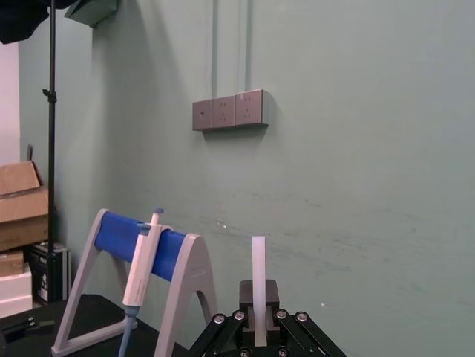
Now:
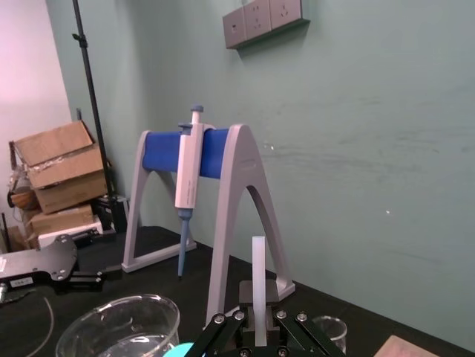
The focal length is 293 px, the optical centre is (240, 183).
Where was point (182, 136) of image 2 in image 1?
[140, 236]
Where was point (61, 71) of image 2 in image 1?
[20, 105]
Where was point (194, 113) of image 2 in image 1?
[154, 214]
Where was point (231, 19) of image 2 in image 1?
[200, 107]
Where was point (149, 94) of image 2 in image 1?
[111, 150]
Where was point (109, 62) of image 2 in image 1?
[75, 110]
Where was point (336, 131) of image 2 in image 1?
[283, 223]
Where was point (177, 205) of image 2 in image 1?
[124, 302]
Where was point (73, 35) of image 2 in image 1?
[44, 90]
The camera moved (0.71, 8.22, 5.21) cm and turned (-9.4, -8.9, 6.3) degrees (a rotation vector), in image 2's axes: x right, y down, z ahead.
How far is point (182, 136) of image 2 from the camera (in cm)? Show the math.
In image 1: (140, 236)
Lens distortion: small
With the camera's turn undone = (140, 236) rotated by (9.4, 8.9, -6.3) degrees = (193, 194)
Disparity in y = 194 − 136 = 58 px
Pixels from centre = 194 − 183 = 11 px
Depth = (focal length × move down − pixels from centre × move ahead) / disparity = (293 × 8.22 − 11 × 5.21) / 58 = (2408.46 − 57.31) / 58 = 2351.15 / 58 = 40.5 cm
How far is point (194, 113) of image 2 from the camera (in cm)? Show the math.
In image 1: (154, 214)
Lens distortion: small
With the camera's turn undone = (154, 214) rotated by (9.4, 8.9, -6.3) degrees = (203, 172)
Disparity in y = 172 − 113 = 59 px
Pixels from centre = 172 − 183 = -11 px
Depth = (focal length × move down − pixels from centre × move ahead) / disparity = (293 × 8.22 − (-11) × 5.21) / 59 = (2408.46 − (-57.31)) / 59 = 2465.77 / 59 = 41.8 cm
